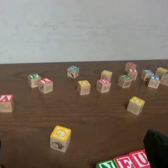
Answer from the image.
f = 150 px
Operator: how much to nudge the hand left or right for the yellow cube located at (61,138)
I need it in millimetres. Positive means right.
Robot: -16
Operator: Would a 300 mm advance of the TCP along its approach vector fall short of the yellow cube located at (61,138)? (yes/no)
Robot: No.
